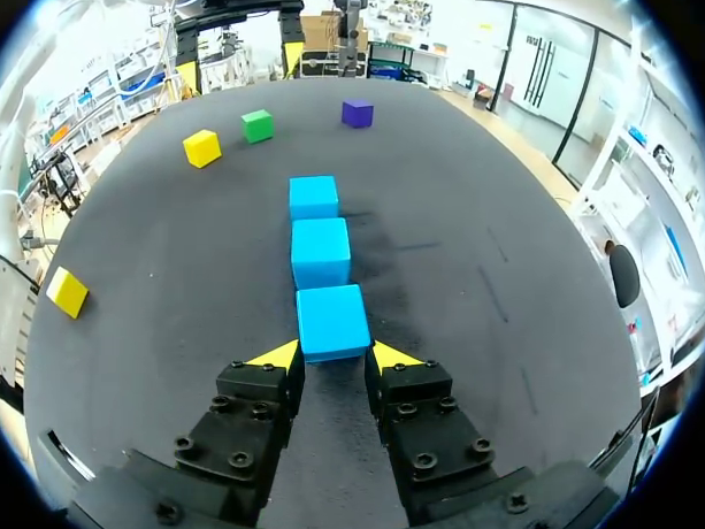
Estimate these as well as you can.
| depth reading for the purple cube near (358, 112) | 26.0 cm. |
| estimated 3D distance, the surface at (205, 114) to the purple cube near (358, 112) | 28.6 cm. |
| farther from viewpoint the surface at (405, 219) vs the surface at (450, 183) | The surface at (450, 183). |
